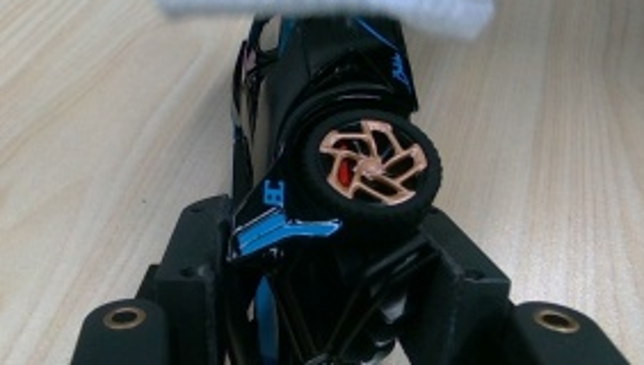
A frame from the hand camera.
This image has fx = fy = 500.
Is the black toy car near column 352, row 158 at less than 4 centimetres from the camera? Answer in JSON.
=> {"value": false}
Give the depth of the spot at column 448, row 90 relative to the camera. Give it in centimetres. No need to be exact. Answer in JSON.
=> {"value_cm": 18}
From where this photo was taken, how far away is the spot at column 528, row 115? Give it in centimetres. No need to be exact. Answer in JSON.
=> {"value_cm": 18}
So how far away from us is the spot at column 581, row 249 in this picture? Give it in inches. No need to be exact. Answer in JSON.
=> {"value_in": 6}
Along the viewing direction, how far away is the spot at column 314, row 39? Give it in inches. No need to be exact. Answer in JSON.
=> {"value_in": 3}
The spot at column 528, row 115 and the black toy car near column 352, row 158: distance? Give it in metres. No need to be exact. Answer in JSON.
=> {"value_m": 0.13}
